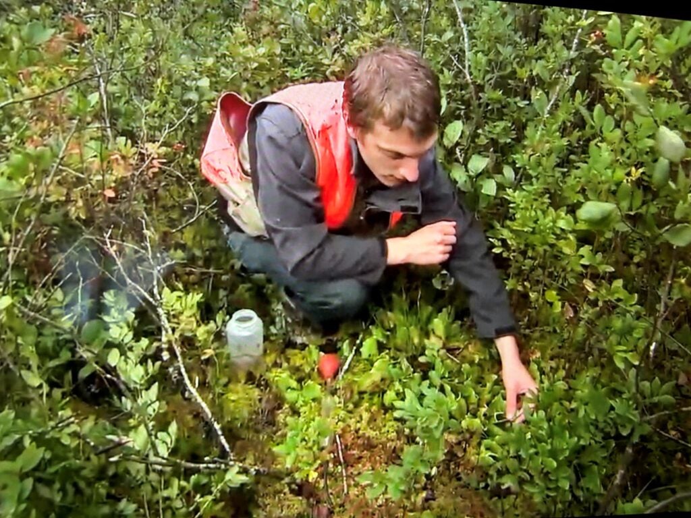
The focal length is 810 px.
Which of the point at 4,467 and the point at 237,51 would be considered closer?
the point at 4,467

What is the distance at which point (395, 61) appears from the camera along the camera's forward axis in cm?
116

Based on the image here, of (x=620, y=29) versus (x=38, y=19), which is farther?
(x=620, y=29)

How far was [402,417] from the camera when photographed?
3.88ft

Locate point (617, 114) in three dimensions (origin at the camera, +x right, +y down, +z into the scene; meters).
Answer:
(0.43, -0.23, 1.29)

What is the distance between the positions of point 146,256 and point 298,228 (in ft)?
0.69

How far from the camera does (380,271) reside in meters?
1.18

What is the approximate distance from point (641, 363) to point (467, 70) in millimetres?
538

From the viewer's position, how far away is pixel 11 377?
3.29 feet

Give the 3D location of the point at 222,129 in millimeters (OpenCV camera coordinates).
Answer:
(-171, -180, 1128)

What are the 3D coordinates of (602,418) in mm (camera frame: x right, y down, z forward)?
(398, 247, 1260)

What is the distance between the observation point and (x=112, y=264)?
1.06 m

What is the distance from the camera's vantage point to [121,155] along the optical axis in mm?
1082

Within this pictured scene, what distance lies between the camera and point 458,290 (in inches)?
48.9

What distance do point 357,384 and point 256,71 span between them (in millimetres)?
469

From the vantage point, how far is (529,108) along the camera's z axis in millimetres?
1297

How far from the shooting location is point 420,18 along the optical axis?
47.7 inches

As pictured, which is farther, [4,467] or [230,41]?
[230,41]

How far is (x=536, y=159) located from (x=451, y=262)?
22 centimetres

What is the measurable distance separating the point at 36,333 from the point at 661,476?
0.96 meters

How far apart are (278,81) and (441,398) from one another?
517 mm
